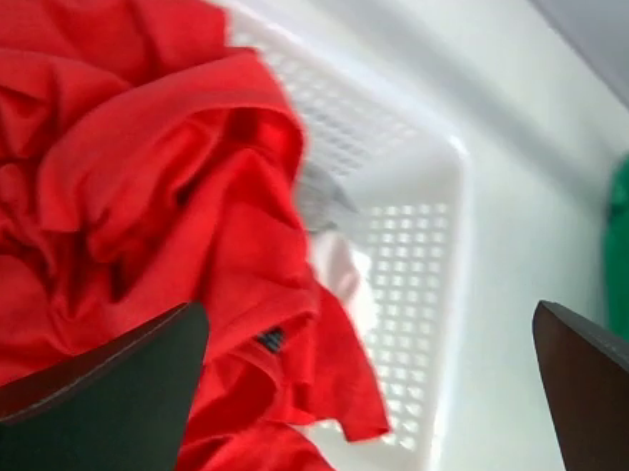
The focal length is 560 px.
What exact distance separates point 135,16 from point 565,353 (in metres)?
0.208

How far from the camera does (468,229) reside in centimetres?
39.1

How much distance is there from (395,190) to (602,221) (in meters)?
0.391

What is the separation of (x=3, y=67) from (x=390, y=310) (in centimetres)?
28.9

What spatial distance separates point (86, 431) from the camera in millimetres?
93

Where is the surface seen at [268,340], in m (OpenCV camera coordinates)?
(-0.019, 0.045, 0.242)

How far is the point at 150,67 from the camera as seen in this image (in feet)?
0.768

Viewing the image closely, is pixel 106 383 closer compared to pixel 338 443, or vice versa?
pixel 106 383

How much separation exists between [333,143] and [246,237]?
0.563ft

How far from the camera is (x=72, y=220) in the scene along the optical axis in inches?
8.34

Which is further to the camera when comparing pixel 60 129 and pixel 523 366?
pixel 523 366

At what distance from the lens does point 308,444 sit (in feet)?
0.970

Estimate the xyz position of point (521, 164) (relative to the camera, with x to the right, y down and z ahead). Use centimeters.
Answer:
(22.3, -7.7, 58.9)

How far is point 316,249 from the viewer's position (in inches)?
13.17

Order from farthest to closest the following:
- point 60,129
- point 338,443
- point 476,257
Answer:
point 476,257 → point 338,443 → point 60,129

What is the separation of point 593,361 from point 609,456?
0.057 ft

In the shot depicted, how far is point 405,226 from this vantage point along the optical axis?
1.389ft

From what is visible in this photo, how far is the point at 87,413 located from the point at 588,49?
781mm

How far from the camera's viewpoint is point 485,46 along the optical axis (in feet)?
1.886

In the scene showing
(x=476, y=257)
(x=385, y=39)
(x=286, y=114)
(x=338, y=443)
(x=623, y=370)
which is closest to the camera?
(x=623, y=370)

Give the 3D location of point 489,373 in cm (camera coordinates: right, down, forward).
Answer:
(16.9, 13.3, 52.4)

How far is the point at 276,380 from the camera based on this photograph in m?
0.239
